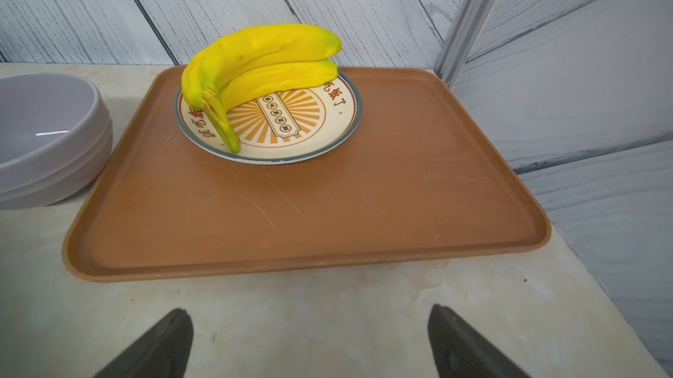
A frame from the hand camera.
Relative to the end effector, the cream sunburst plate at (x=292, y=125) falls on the left.
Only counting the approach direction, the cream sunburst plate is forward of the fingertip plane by 0.20 metres.
